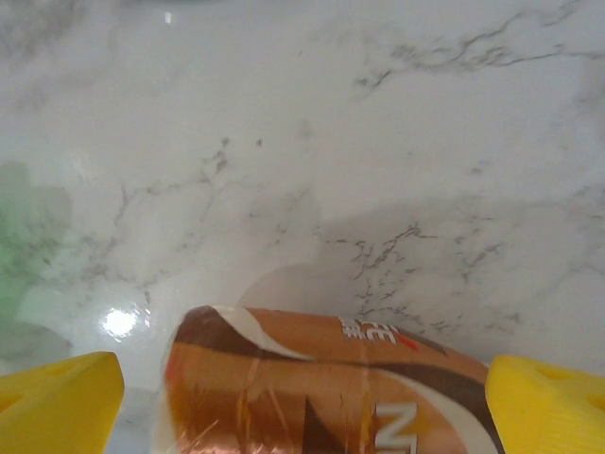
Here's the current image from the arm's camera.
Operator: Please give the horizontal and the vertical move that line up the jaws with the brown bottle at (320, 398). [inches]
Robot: Right: 0.2 inches / down: 0.4 inches.
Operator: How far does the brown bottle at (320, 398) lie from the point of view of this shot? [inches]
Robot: 3.8 inches.
